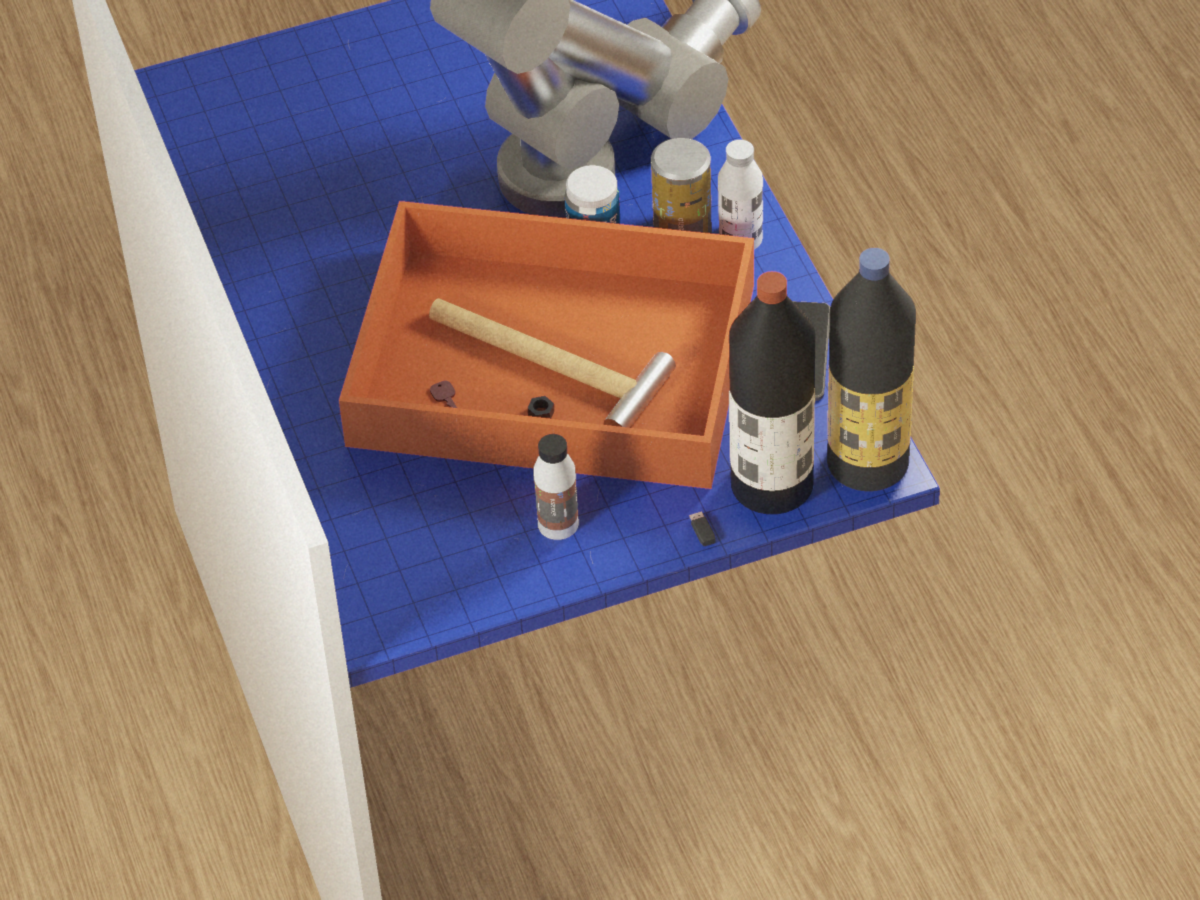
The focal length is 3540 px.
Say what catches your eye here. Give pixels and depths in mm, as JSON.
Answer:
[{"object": "nut", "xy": [541, 404], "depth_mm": 3837}, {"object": "key", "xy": [443, 393], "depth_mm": 3855}]

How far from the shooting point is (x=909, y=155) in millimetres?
5223

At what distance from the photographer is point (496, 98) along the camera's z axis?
13.017ft

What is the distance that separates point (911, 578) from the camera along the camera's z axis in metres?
4.707

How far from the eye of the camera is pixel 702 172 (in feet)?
12.804

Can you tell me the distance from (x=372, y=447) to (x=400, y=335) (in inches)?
6.50

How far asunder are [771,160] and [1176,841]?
1.307m

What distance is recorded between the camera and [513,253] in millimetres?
3971

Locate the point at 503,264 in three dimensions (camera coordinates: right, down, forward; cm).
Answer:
(-10.9, -20.9, 398.2)

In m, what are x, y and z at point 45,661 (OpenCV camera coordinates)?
(-0.732, 0.279, 4.670)

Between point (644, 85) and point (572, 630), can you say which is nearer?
point (644, 85)

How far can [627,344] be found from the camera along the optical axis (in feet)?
12.783

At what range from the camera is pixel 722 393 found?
376.2cm

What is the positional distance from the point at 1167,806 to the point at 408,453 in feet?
3.968

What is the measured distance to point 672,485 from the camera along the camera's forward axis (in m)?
3.766

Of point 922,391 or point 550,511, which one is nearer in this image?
point 550,511

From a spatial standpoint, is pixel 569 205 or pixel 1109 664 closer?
pixel 569 205

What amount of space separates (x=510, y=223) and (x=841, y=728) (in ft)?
3.148
